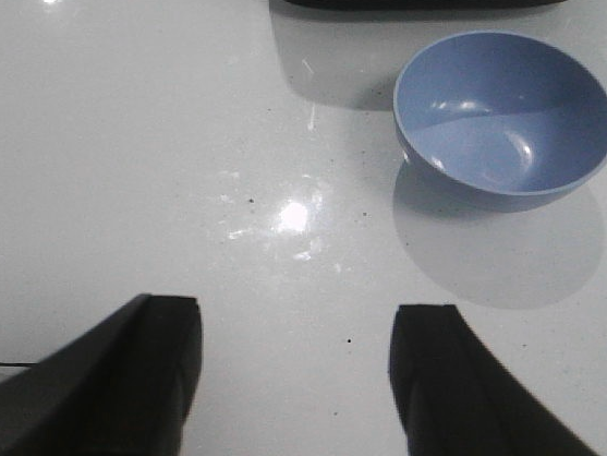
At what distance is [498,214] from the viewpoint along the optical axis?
35.8 centimetres

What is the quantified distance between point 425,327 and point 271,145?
302 mm

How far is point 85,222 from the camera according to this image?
0.362m

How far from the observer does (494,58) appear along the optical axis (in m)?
0.375

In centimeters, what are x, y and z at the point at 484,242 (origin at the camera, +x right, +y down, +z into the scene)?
(11.7, 0.9, 34.8)

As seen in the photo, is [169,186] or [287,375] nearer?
[287,375]

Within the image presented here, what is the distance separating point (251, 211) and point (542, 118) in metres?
0.214

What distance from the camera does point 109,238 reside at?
1.164 feet

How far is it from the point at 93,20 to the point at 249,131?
192 millimetres

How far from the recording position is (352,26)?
45.3 cm

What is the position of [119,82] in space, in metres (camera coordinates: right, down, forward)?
(-0.147, -0.116, 0.426)

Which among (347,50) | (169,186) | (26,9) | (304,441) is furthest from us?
(26,9)

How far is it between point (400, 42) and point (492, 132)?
0.116 m

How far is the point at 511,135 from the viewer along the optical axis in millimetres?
385

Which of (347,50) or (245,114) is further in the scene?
(347,50)

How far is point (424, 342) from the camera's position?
9.9 cm

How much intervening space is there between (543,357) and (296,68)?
27.6 centimetres

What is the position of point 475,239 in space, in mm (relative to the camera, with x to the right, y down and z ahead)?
(112, 7, 349)

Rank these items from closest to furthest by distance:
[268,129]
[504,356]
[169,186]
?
1. [504,356]
2. [169,186]
3. [268,129]

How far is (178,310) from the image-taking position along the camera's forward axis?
0.358ft

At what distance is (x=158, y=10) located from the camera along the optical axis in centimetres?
47.0

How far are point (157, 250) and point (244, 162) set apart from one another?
88 mm

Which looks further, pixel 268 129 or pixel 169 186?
pixel 268 129
